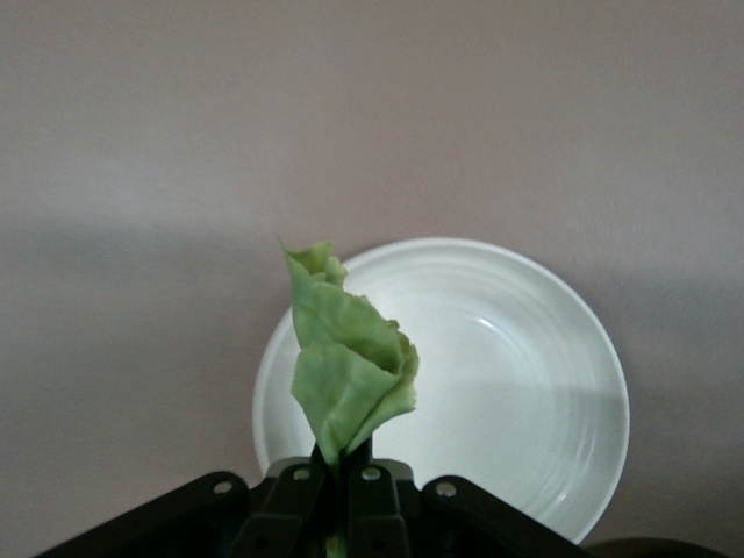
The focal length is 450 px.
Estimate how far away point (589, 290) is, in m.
0.254
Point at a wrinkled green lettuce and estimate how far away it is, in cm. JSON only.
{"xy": [357, 365], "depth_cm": 13.3}
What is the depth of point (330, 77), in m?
0.252
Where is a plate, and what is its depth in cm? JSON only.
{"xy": [523, 413], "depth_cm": 25.6}
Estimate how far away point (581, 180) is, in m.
0.249
